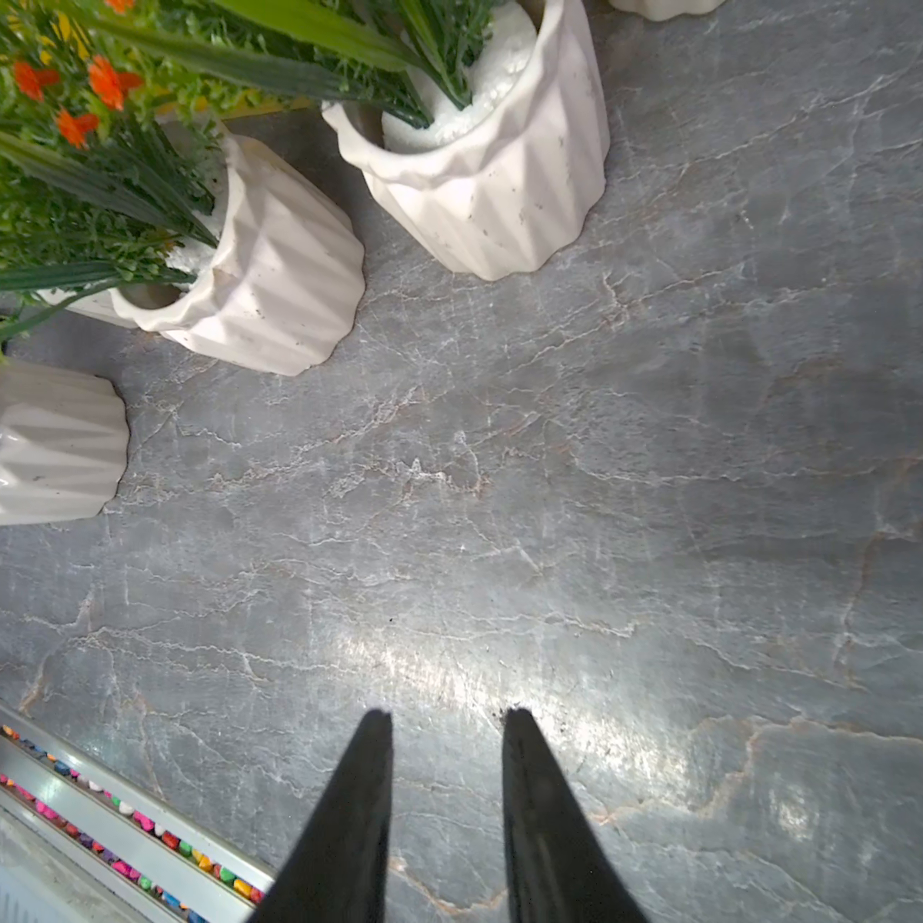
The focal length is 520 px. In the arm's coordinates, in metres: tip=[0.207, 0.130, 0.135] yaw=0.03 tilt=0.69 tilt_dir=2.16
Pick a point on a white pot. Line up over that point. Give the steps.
White pot: pixel (45, 469)
Going straight down, the gripper lands at: (567, 616)
Gap right in the picture: about -0.270 m
Gap up in the picture: about 0.057 m
Picture right, in the arm's axes = (cos(yaw), sin(yaw)) = (cos(0.03), sin(0.03)) = (1.000, 0.030)
Picture up, in the arm's axes = (-sin(yaw), cos(yaw)) = (-0.030, 1.000)
Move = gap right * picture right + gap up * picture up = -0.270 * (1.000, 0.030) + 0.057 * (-0.030, 1.000) = (-0.272, 0.049) m
Target = tip + move = (0.207, 0.130) + (-0.272, 0.049) = (-0.065, 0.179) m
Distance to move = sqrt((-0.272)^2 + 0.049^2) = 0.276 m
Already lined up (within 0.02 m)? 0.276 >= 0.02, so no
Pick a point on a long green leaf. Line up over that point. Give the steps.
Long green leaf: pixel (353, 40)
Going straight down, the gripper lands at: (567, 616)
Gap right in the picture: about -0.028 m
Gap up in the picture: about 0.145 m
Picture right, in the arm's axes = (cos(yaw), sin(yaw)) = (cos(0.03), sin(0.03)) = (1.000, 0.030)
Picture up, in the arm's axes = (-sin(yaw), cos(yaw)) = (-0.030, 1.000)
Move = gap right * picture right + gap up * picture up = -0.028 * (1.000, 0.030) + 0.145 * (-0.030, 1.000) = (-0.032, 0.144) m
Target = tip + move = (0.207, 0.130) + (-0.032, 0.144) = (0.175, 0.274) m
Distance to move = sqrt((-0.032)^2 + 0.144^2) = 0.148 m
Already lined up (within 0.02 m)? 0.148 >= 0.02, so no
